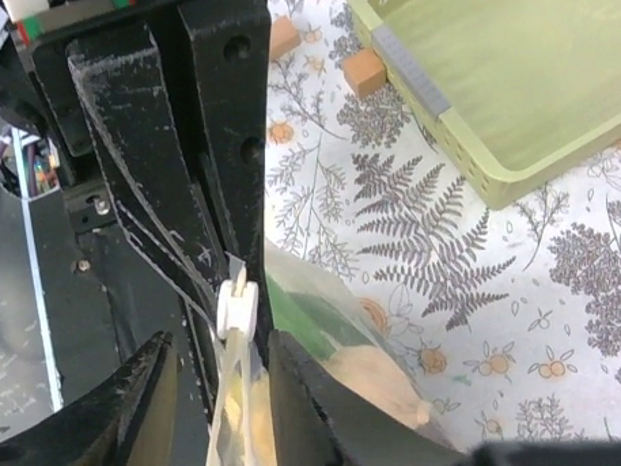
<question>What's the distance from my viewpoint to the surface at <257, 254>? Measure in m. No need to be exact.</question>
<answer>0.19m</answer>
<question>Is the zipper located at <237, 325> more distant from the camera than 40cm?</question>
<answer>no</answer>
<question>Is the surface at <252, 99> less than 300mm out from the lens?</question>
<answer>yes</answer>
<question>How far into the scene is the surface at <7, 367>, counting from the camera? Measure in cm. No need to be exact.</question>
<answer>47cm</answer>
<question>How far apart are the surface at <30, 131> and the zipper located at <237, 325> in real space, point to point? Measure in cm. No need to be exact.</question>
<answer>35cm</answer>
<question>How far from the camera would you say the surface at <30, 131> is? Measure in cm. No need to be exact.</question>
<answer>44cm</answer>
